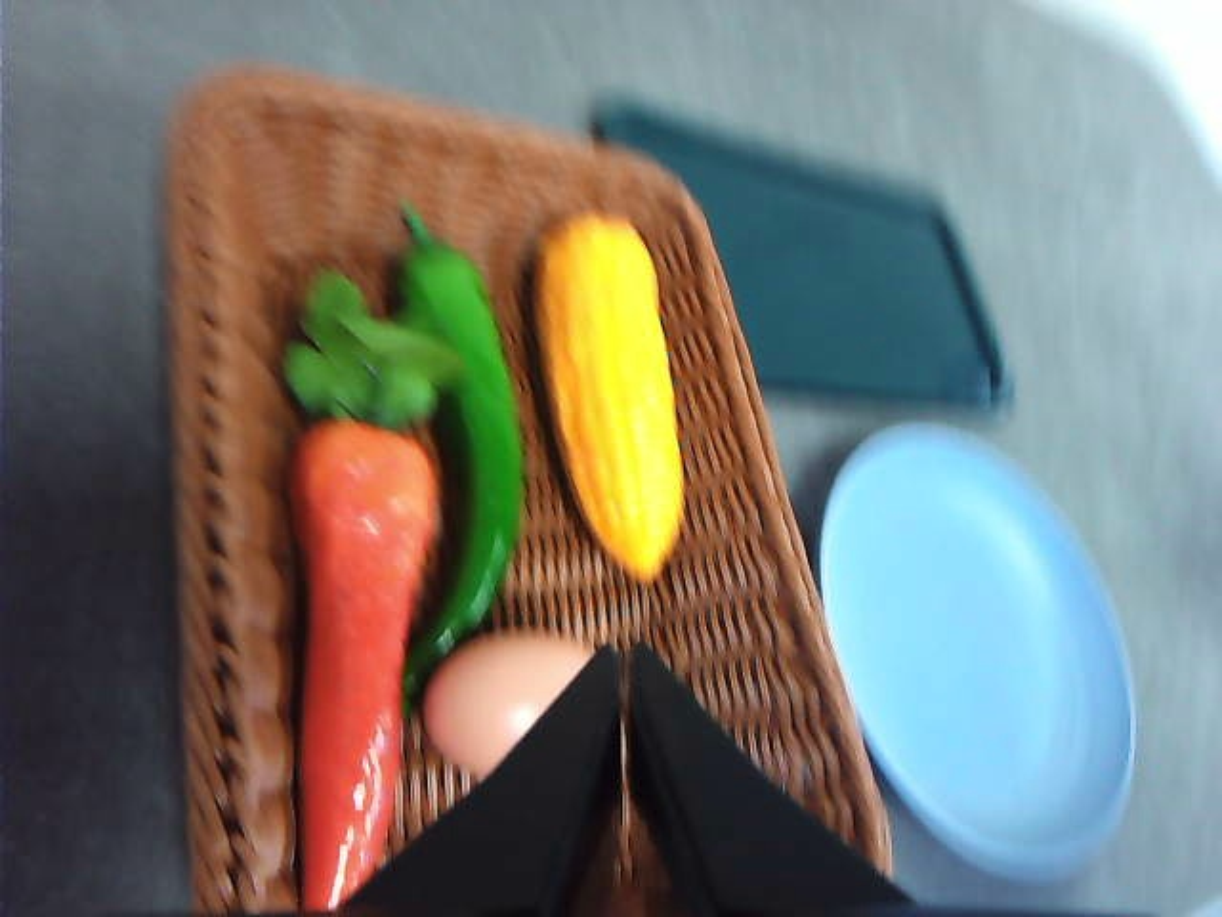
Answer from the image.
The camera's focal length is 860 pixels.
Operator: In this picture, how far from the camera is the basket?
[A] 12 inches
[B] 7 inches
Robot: [A] 12 inches
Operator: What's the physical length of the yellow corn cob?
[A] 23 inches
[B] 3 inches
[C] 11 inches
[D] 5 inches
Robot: [D] 5 inches
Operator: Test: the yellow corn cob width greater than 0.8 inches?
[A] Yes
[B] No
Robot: [A] Yes
